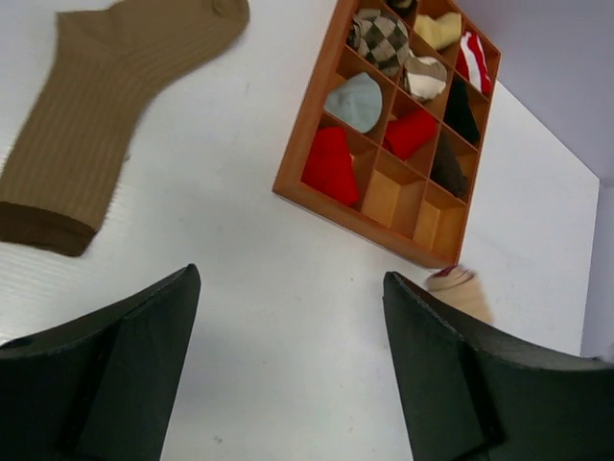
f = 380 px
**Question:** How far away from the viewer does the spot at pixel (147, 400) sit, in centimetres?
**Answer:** Around 10.3 centimetres.

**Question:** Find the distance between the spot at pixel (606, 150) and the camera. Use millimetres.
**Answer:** Approximately 738 millimetres.

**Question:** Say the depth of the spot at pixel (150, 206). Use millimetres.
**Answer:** Its depth is about 347 millimetres.

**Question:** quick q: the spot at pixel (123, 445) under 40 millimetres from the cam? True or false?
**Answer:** false

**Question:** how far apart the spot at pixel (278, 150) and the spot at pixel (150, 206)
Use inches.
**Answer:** About 5.9 inches, straight-line.

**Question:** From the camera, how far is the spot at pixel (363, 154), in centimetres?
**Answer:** Maybe 44.6 centimetres.

